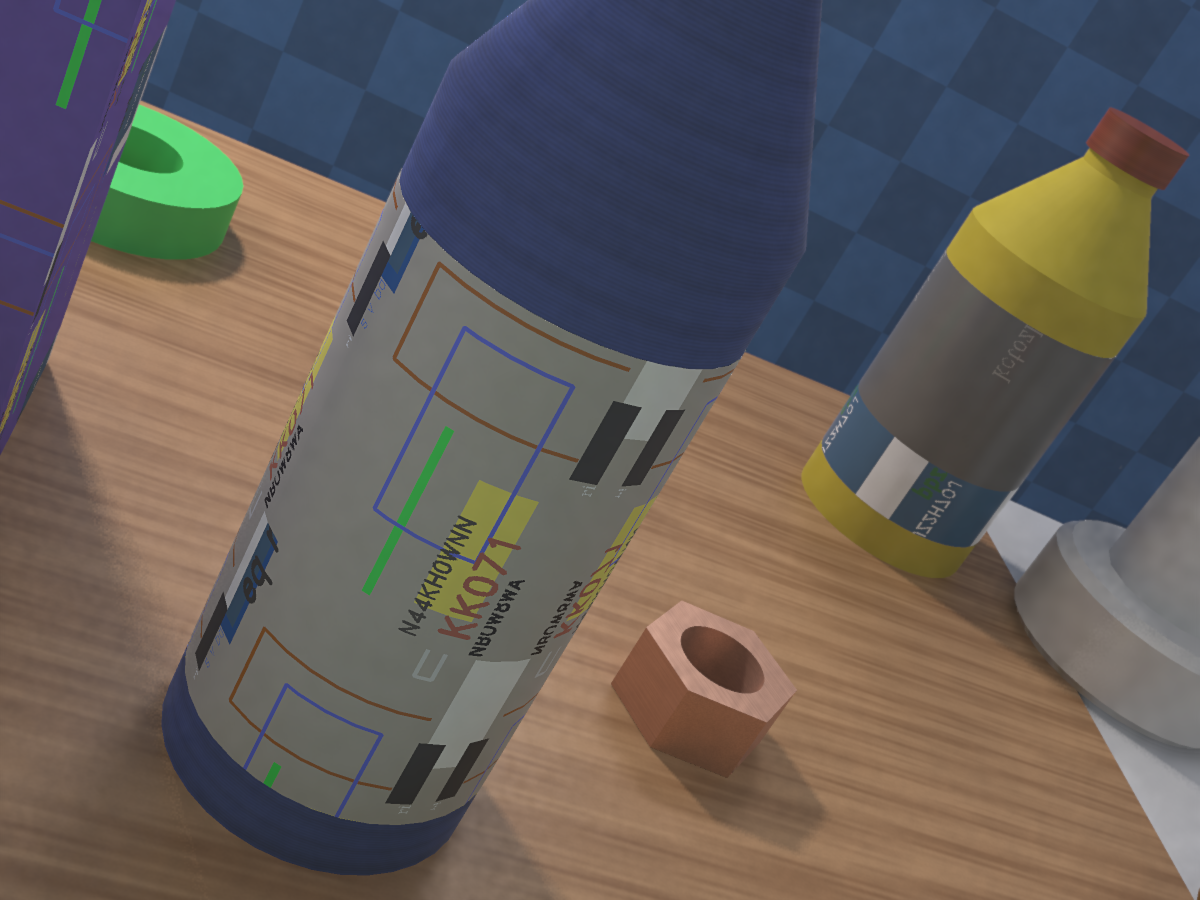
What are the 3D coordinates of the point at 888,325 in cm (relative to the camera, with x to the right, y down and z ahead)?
(18.0, -7.8, 91.6)

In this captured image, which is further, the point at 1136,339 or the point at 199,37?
the point at 1136,339

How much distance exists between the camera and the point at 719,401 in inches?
22.58

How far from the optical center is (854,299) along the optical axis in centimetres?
90.7

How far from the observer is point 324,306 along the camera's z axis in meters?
0.483

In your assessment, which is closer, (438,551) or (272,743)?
(438,551)

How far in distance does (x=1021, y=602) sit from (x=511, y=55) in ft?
1.203

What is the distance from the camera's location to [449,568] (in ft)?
0.825

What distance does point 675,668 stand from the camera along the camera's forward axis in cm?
36.5

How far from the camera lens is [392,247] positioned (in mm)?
243

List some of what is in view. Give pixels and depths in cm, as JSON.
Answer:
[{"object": "bottle", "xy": [995, 354], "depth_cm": 48.7}]

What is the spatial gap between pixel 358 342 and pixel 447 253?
0.087ft

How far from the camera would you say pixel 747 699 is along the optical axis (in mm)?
369

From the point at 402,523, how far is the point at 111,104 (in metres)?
0.101

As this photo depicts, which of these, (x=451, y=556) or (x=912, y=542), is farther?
(x=912, y=542)

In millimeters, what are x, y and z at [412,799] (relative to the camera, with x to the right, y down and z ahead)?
(-36, 67, 282)

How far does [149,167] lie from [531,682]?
0.931ft

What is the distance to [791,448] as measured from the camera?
1.866 ft
